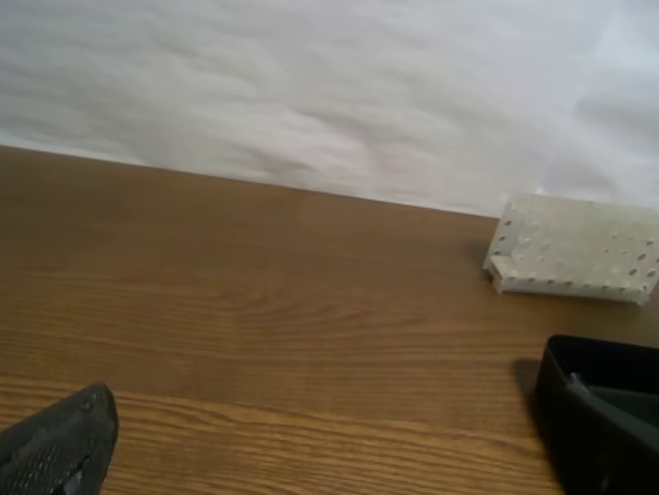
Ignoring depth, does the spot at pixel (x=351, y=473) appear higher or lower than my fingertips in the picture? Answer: lower
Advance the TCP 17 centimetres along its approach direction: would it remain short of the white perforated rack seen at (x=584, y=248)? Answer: yes
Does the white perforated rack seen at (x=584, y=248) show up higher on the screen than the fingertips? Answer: yes
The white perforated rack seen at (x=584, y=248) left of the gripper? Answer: no
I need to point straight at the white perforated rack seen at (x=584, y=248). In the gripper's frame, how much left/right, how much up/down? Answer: right: 24.1 centimetres, down: 13.0 centimetres
